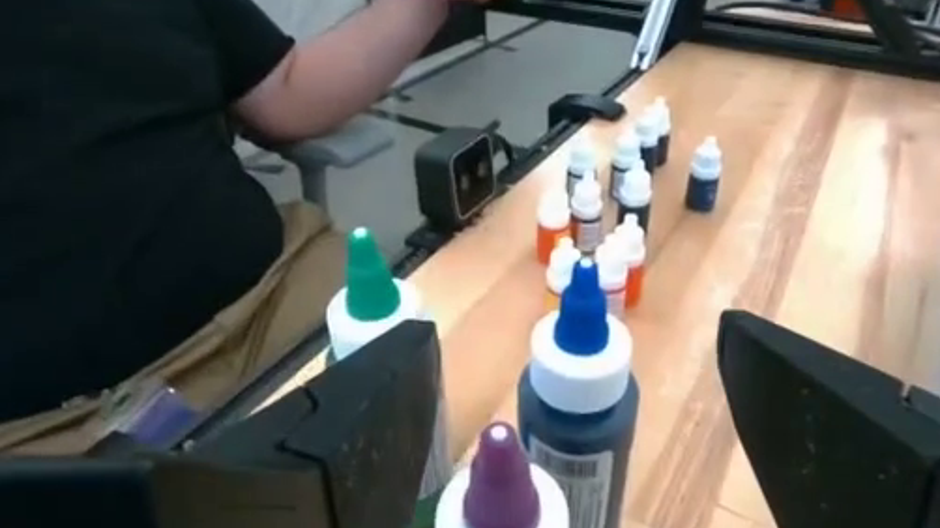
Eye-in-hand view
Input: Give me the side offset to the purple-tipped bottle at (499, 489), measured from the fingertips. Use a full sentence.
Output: Lining my fingers up with the purple-tipped bottle at (499, 489) takes a sideways move of 1.5 cm left.
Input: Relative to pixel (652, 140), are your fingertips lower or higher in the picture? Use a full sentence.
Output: The fingertips are lower in the picture.
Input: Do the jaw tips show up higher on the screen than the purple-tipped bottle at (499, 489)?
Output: Yes.
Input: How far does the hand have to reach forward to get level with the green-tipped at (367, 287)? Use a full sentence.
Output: The gripper's remaining advance to be level with the green-tipped at (367, 287) is 5.4 cm.
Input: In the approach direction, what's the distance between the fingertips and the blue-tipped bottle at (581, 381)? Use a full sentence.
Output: Depth-wise, along the approach, the blue-tipped bottle at (581, 381) lies in front of the fingers by 3.6 cm.
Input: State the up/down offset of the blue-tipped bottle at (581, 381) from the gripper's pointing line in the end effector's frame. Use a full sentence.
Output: The gripper's vertical error to the blue-tipped bottle at (581, 381), expressed in its own frame, is 3.5 cm down.
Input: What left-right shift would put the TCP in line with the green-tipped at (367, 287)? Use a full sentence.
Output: The left/right displacement of the green-tipped at (367, 287) relative to the tool tip is 5.3 cm left.
